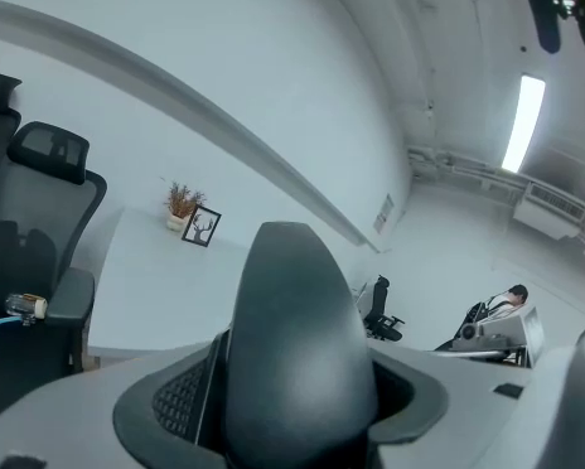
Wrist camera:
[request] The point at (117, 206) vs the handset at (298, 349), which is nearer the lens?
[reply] the handset at (298, 349)
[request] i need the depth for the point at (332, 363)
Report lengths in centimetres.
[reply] 7.4 cm
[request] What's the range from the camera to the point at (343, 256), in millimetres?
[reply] 2583 mm
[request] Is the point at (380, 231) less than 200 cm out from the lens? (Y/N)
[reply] N
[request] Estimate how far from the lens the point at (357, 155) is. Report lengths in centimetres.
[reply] 181.7 cm
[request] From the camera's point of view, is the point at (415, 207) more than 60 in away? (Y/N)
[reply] Y
